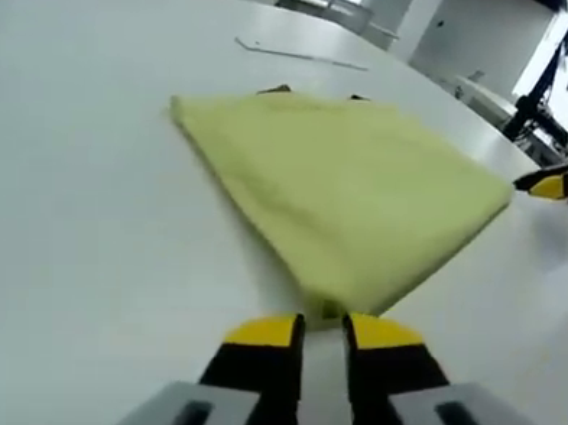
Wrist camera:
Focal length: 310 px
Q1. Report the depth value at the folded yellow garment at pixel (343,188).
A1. Somewhere near 20.8 centimetres.

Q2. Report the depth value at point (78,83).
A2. Somewhere near 20.7 centimetres.

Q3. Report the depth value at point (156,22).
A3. Somewhere near 39.0 centimetres.

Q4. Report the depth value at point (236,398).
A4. Somewhere near 6.7 centimetres.

